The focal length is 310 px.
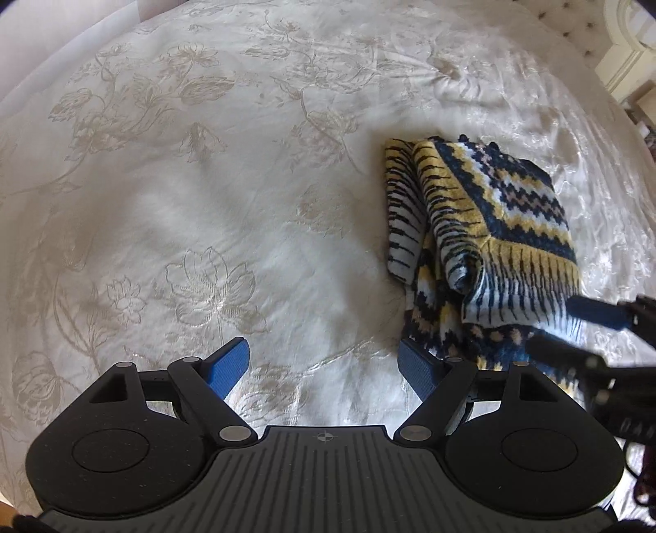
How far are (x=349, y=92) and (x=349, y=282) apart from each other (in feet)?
0.771

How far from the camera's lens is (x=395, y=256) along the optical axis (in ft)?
0.797

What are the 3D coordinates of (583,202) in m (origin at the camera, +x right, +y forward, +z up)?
(0.421, 0.354, 0.117)

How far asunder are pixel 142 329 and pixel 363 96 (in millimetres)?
330

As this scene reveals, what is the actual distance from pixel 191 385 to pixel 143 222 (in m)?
0.167

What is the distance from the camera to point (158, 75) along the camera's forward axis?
25.1cm

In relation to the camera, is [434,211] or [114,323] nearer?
[114,323]

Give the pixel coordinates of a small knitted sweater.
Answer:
[492,229]

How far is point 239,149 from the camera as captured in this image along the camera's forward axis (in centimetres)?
24.0

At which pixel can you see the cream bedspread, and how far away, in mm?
[204,184], 223 mm

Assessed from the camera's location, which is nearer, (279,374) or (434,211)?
(279,374)

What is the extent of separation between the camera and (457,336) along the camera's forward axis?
0.679 ft

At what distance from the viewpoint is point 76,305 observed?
15.1 cm

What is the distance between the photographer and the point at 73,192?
0.186 metres

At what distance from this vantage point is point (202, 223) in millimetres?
214

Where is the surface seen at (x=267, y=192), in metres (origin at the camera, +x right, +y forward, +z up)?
(-0.047, 0.236, 0.066)

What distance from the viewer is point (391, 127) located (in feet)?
0.995

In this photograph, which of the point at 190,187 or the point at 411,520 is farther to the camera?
the point at 190,187

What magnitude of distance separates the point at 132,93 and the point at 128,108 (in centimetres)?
2.7
